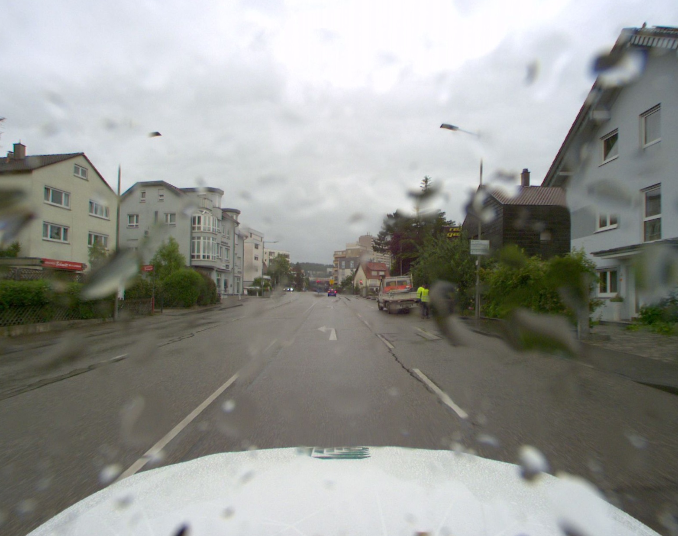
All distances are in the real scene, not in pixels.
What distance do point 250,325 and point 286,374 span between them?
10467 millimetres

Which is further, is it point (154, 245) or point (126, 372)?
point (154, 245)

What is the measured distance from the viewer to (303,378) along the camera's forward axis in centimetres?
708

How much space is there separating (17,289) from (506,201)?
27.4m

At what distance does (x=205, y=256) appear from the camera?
44.4 meters

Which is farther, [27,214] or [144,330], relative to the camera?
[27,214]

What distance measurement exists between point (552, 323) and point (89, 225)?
3546 cm

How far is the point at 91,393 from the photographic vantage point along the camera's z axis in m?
6.08

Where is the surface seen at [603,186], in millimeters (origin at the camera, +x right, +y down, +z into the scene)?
(11424, -3435, 18689)

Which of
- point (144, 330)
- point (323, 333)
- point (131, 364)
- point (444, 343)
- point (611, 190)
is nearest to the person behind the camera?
point (131, 364)

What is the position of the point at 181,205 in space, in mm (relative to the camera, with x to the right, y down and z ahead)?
(-16961, -6482, 44770)

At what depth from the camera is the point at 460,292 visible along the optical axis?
78.7ft

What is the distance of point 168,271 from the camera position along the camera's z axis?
3788cm

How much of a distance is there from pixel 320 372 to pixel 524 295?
1005cm

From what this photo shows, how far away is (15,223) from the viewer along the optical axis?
95.9ft

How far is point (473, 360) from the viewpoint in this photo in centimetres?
886

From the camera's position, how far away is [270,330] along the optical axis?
1542 centimetres

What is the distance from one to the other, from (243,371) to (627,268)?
640 inches

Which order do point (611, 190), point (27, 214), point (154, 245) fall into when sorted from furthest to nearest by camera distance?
1. point (154, 245)
2. point (27, 214)
3. point (611, 190)

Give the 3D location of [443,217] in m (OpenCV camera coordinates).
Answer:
(11.08, -5.21, 45.50)

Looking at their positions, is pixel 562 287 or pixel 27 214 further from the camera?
pixel 27 214

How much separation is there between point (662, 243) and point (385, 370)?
38.9ft

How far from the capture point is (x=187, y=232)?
44410mm
